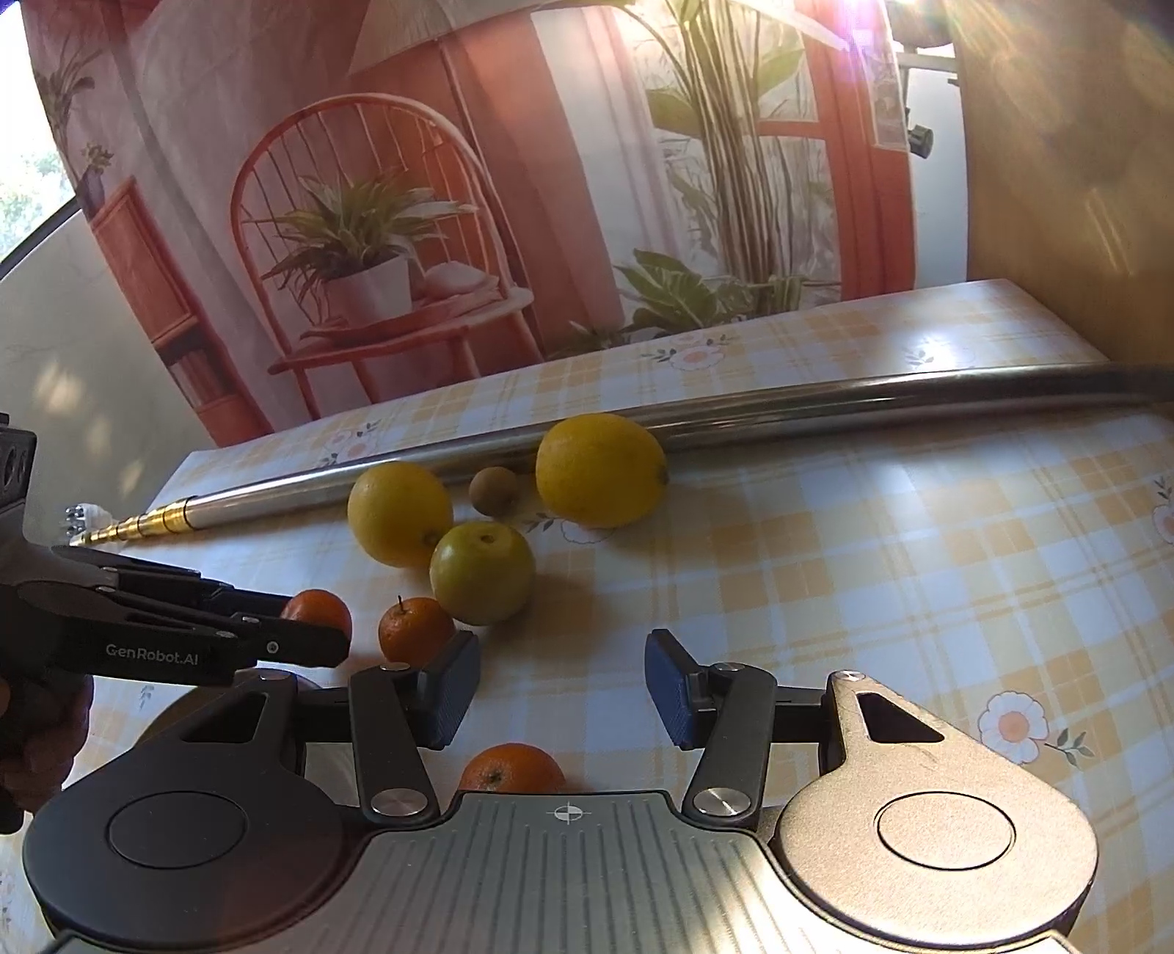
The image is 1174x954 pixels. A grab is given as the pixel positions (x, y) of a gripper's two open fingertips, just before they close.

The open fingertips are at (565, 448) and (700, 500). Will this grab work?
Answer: Yes

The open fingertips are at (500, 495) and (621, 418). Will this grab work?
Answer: No

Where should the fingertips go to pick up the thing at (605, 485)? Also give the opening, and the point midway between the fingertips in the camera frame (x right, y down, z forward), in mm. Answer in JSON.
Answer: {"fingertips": [[521, 503], [688, 462]], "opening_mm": 84, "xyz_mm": [20, -15, 266]}

